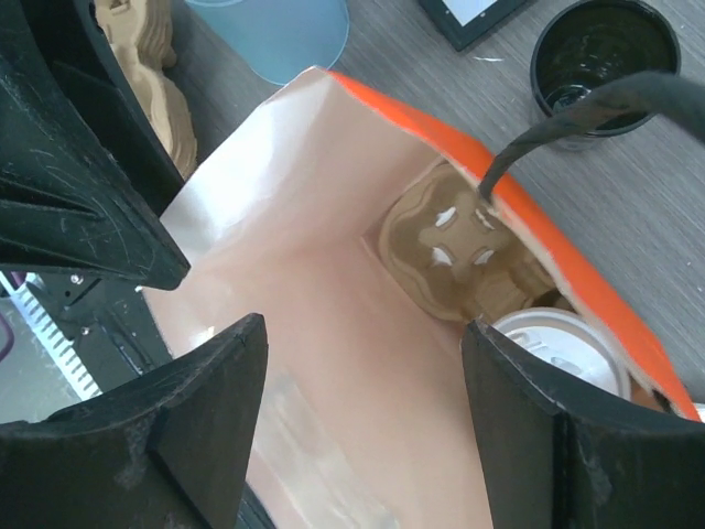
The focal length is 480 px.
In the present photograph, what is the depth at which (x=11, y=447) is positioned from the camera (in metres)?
0.05

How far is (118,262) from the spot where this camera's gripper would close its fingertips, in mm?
85

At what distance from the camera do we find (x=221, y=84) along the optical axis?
18.25 inches

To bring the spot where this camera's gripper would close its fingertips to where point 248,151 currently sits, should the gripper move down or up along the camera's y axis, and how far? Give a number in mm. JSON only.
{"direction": "up", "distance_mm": 58}

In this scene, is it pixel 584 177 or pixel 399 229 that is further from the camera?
pixel 584 177

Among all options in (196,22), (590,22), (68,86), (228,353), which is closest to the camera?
(228,353)

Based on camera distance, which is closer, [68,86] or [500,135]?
[68,86]

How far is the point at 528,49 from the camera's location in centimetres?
39.9

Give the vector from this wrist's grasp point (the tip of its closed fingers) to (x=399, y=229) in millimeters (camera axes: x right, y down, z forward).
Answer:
(31, -45, 196)

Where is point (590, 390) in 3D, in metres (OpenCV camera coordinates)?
(0.045, 0.024, 0.087)

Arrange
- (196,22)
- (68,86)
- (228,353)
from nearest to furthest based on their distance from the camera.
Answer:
(228,353), (68,86), (196,22)

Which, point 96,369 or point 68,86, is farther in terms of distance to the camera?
point 96,369

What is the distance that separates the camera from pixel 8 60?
0.371 ft

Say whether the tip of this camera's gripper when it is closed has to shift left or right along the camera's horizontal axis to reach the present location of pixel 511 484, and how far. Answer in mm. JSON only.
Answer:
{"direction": "right", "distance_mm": 30}

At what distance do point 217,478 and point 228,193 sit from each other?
9.8cm

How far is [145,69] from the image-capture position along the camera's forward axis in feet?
1.30

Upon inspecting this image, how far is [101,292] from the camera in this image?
0.49 m

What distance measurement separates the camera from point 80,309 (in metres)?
0.49

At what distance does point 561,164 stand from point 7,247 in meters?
0.38

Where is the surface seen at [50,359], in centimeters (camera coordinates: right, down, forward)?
(-31.0, 9.8, 49.8)

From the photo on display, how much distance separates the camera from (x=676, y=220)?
1.214 feet

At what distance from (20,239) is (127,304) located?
353 millimetres

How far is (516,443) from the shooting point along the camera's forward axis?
9.4 cm

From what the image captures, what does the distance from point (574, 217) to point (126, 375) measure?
1.455 feet

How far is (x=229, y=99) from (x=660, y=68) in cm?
35.7

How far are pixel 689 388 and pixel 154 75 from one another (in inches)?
19.66

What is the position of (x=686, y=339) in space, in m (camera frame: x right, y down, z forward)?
(0.268, 0.060, 0.366)
